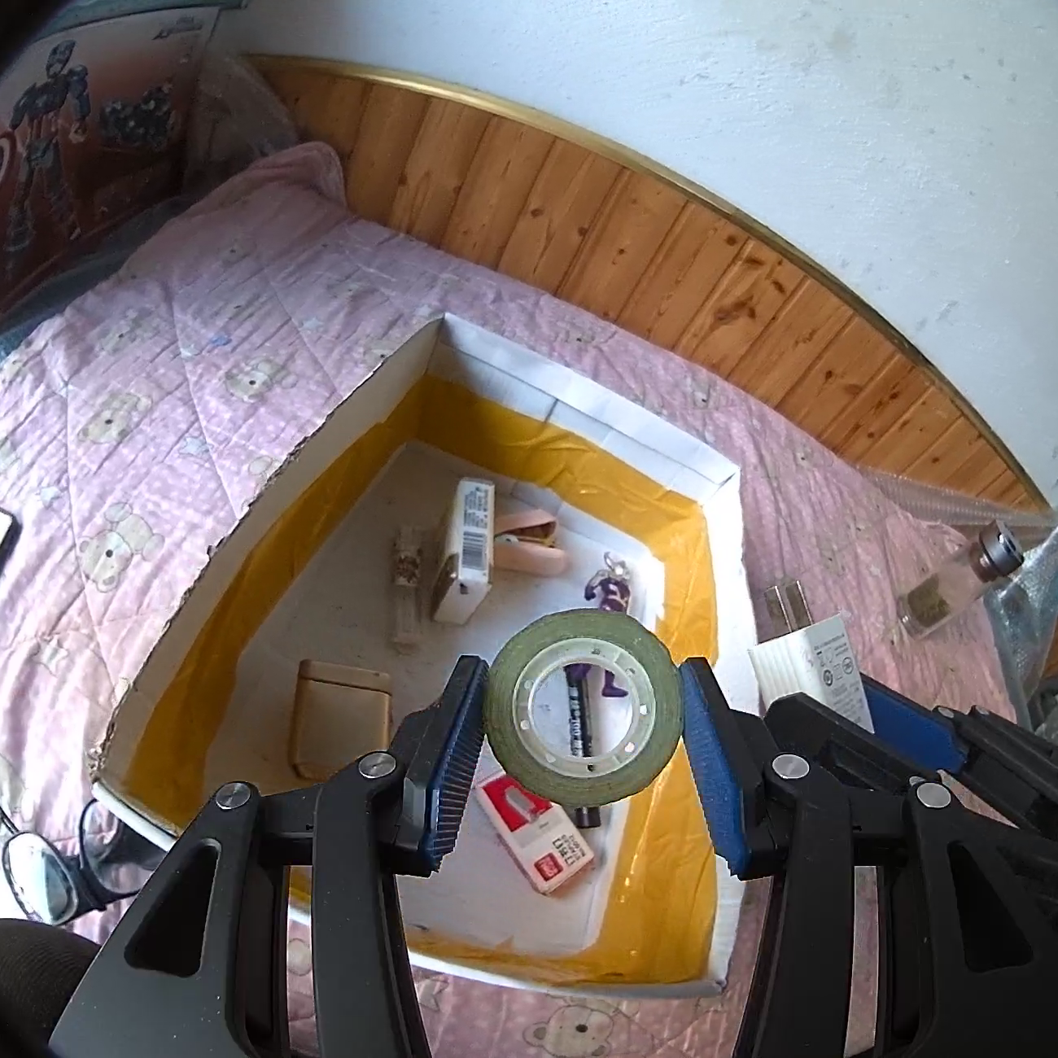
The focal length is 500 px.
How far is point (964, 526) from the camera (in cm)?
76.6
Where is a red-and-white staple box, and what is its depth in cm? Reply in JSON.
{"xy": [537, 829], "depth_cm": 23.0}
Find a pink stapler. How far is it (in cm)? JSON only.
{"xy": [528, 545], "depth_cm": 33.2}
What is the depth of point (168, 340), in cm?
30.9
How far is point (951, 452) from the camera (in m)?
0.678
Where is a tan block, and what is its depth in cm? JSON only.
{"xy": [341, 717], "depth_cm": 19.6}
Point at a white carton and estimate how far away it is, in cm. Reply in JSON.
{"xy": [469, 545], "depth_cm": 27.3}
